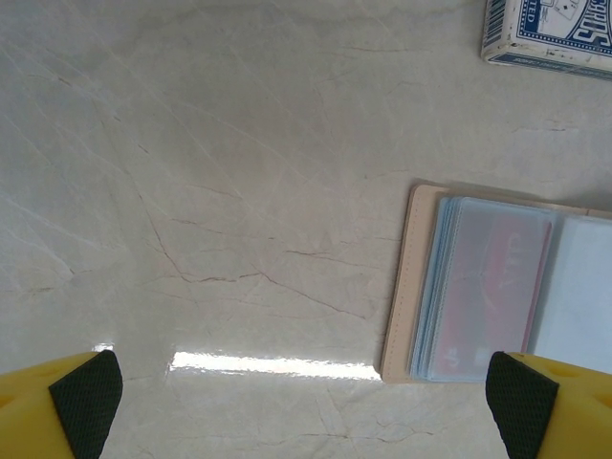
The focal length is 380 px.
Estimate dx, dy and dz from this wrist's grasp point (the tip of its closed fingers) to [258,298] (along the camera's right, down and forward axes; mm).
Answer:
(-21, -2, 88)

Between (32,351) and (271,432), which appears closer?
(32,351)

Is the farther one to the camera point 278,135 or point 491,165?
point 491,165

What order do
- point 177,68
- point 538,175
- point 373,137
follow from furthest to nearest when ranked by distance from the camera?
point 538,175 > point 373,137 > point 177,68

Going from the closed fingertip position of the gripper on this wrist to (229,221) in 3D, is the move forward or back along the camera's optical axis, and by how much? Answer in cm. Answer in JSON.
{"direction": "forward", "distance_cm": 8.0}

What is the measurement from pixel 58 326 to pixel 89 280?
2.5 centimetres

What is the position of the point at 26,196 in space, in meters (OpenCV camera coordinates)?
(-0.115, -0.014, 0.156)

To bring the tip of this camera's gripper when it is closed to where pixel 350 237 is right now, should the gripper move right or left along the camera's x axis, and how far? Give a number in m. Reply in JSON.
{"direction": "right", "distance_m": 0.024}

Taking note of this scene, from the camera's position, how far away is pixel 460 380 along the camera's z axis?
0.643ft

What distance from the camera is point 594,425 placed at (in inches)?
2.38

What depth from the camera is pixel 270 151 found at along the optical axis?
6.75 inches

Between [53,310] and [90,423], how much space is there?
10.5 cm

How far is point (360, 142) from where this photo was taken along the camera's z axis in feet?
0.586

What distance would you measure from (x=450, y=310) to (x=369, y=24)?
14.4cm

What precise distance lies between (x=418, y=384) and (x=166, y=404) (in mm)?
132

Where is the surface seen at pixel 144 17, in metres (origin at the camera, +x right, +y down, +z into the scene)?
(-0.064, -0.088, 0.154)

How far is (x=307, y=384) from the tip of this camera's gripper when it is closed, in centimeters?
10.9

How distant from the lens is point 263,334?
18.4 centimetres

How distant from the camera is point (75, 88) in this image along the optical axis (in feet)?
0.502

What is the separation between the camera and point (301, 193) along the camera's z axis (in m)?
0.177

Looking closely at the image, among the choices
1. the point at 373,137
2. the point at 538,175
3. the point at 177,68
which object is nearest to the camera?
the point at 177,68

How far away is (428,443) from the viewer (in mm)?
212

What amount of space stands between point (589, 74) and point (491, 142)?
0.060 m

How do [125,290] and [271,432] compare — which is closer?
[125,290]

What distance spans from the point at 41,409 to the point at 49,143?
126 millimetres

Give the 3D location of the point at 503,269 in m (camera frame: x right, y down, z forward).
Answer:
(0.104, 0.020, 0.192)

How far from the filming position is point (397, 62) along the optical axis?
0.176 metres
